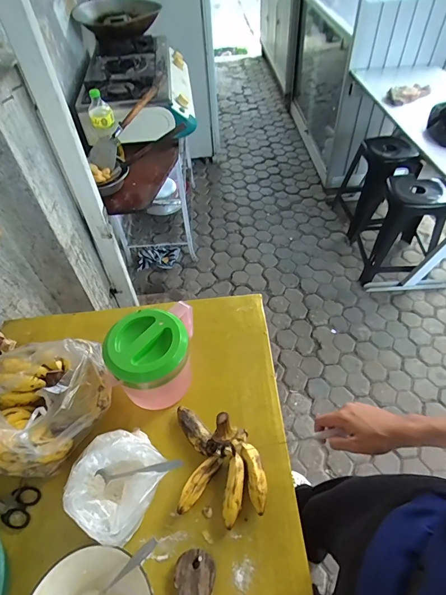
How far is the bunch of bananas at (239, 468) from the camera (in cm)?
55.9
